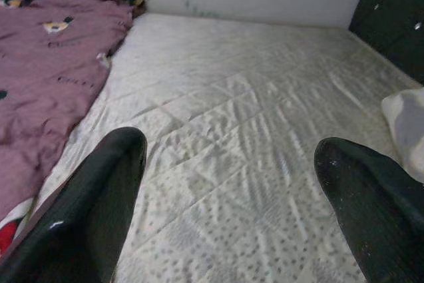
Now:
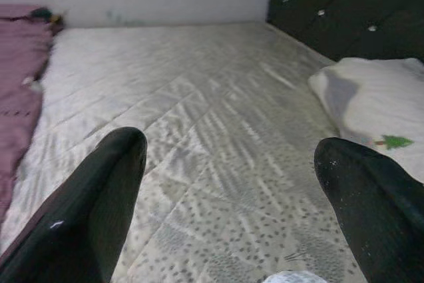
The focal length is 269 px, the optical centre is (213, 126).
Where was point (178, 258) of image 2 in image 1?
[183, 255]
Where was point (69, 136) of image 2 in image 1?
[120, 112]
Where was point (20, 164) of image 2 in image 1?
[74, 129]
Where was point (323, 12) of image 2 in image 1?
[418, 25]
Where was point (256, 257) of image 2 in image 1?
[263, 280]
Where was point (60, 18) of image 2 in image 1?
[143, 2]
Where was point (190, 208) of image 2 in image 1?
[210, 209]
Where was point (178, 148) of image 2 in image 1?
[215, 145]
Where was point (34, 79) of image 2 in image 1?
[107, 55]
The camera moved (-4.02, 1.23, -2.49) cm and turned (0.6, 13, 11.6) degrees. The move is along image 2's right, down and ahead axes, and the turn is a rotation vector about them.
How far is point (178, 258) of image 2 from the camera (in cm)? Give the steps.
Same point in image 1: (183, 255)
Lens distortion: small
Corrected for the turn = (183, 255) rotated by (-0.6, -13, -11.6) degrees = (148, 274)
Parallax in x = 148 - 178 = -30 px
Pixels from centre = 148 - 213 = -65 px
Depth = (focal length * move right - pixels from centre * move ahead) / parallax = (269 * (-4.02) - (-65) * (-2.49)) / (-30) = (-1081.38 - 161.85) / (-30) = -1243.23 / (-30) = 41.4 cm
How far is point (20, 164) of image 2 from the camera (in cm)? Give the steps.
Same point in image 1: (74, 129)
Lens distortion: small
Corrected for the turn = (74, 129) rotated by (-0.6, -13, -11.6) degrees = (-10, 172)
Parallax in x = -10 - 20 = -30 px
Pixels from centre = -10 - 213 = -223 px
Depth = (focal length * move right - pixels from centre * move ahead) / parallax = (269 * (-4.02) - (-223) * (-2.49)) / (-30) = (-1081.38 - 555.27) / (-30) = -1636.65 / (-30) = 54.6 cm
